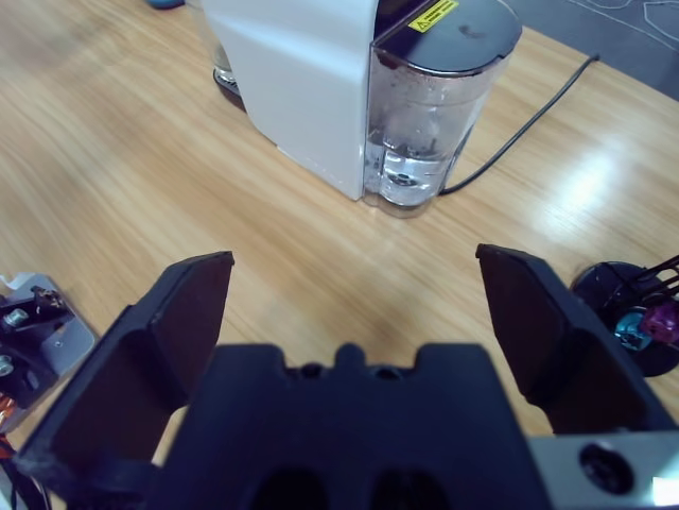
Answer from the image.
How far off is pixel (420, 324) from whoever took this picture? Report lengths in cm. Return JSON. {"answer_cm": 29.5}
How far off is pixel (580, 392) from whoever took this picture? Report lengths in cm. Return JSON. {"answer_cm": 7.2}
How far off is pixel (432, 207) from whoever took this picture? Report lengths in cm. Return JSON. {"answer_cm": 34.7}
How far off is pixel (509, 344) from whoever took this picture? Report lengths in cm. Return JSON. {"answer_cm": 9.6}
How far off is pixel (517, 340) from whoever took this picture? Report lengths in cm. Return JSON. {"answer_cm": 9.3}
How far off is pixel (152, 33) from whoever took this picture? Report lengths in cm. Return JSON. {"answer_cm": 47.6}
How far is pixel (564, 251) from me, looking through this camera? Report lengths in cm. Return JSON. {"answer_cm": 32.5}
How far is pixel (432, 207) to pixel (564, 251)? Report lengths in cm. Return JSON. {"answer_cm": 14.2}
